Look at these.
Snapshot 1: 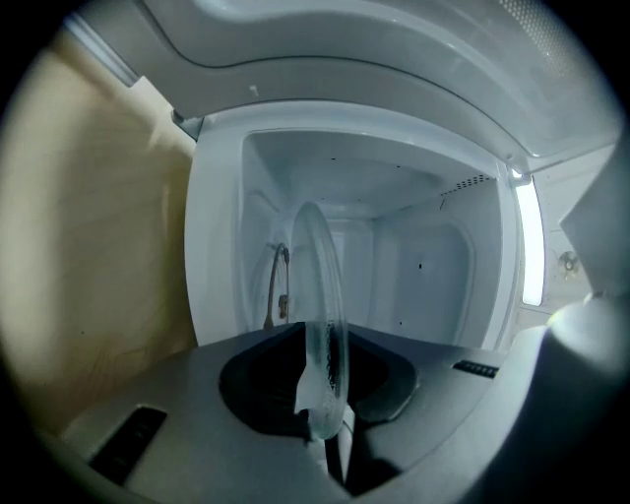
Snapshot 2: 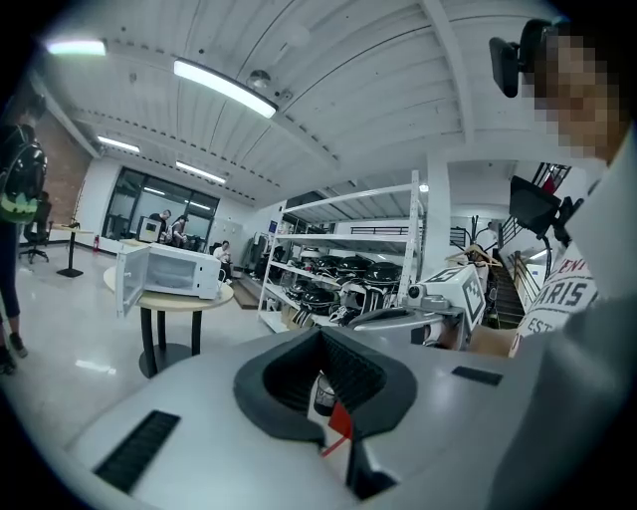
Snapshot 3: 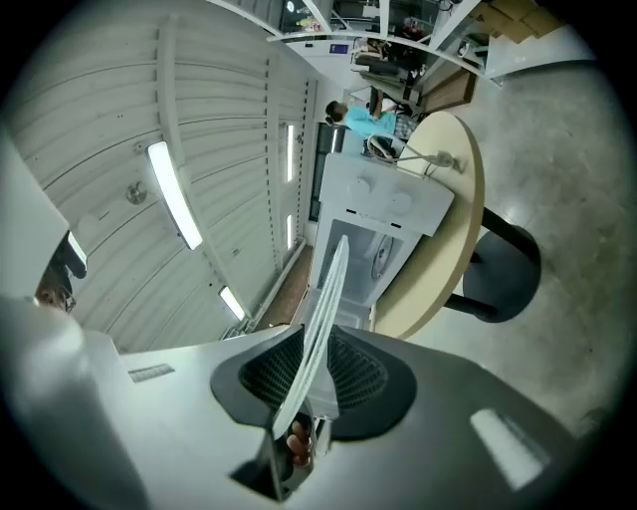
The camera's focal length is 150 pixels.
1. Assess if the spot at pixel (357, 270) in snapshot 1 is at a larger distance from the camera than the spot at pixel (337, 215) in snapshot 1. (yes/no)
yes
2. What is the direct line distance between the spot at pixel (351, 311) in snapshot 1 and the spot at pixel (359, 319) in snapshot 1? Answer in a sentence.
The distance from the spot at pixel (351, 311) in snapshot 1 to the spot at pixel (359, 319) in snapshot 1 is 3.2 centimetres.
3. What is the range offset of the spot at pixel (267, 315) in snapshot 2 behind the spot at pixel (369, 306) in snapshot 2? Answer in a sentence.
The difference in camera distance, the spot at pixel (267, 315) in snapshot 2 minus the spot at pixel (369, 306) in snapshot 2, is 128.4 centimetres.
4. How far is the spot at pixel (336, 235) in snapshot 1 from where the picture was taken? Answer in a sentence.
The depth of the spot at pixel (336, 235) in snapshot 1 is 34.0 centimetres.
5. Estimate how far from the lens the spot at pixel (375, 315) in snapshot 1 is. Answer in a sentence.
Looking through the camera, the spot at pixel (375, 315) in snapshot 1 is about 32.9 centimetres away.
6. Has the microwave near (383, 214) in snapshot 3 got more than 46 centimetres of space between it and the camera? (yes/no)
no
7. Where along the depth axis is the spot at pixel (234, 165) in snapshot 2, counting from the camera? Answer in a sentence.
Judging by eye, the spot at pixel (234, 165) in snapshot 2 is 309.8 centimetres from the camera.
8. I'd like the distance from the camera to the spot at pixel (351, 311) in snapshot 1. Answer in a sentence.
Measured from the camera, the spot at pixel (351, 311) in snapshot 1 is 35.0 centimetres away.
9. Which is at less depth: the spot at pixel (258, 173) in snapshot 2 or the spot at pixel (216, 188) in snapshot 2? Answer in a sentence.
Of the spot at pixel (258, 173) in snapshot 2 and the spot at pixel (216, 188) in snapshot 2, nearest the camera position is the spot at pixel (258, 173) in snapshot 2.
